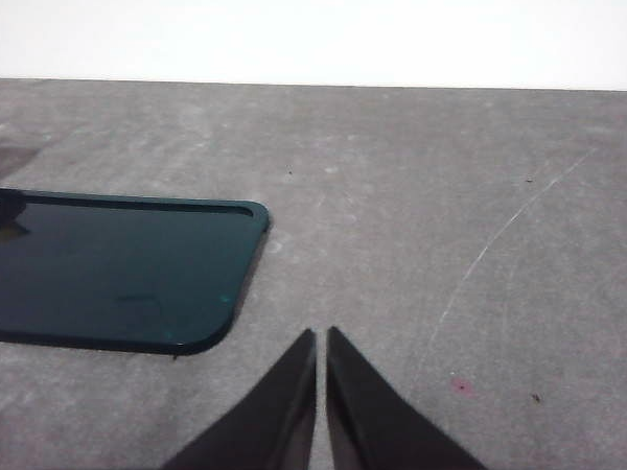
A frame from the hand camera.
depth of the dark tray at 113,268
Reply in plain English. I'd say 333 millimeters.
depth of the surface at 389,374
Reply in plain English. I'd say 257 millimeters.
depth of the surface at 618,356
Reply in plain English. I'd say 264 millimeters.
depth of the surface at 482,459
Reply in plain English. I'd say 217 millimeters.
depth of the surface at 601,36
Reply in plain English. I'd say 604 millimeters.
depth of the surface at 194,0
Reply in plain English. I'd say 641 millimeters.
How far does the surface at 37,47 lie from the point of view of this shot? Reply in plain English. It's 705 millimeters away.
